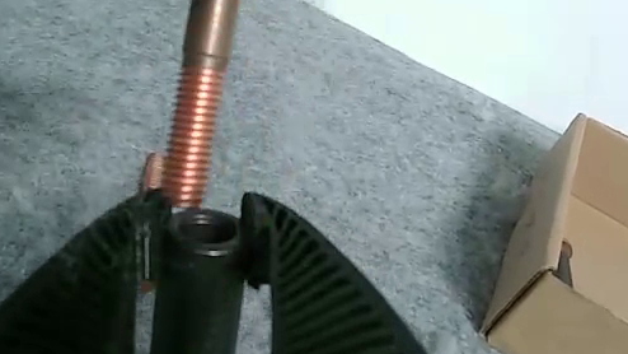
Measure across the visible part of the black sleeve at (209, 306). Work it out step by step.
Physical span ≈ 1.7 cm
Edges: (154, 301), (240, 309)
Span in pixels = √((240 − 154)² + (309 − 301)²) = 86 px
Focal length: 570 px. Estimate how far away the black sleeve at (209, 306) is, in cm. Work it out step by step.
Depth = focal length × physical span / span in pixels = 570 × 1.7 / 86 = 11.3 cm
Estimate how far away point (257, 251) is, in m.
0.11
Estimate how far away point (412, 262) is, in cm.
27.4
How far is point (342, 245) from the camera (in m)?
0.27
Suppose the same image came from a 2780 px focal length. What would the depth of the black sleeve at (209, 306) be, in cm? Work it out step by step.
Depth = focal length × physical span / span in pixels = 2780 × 1.7 / 86 = 55.0 cm
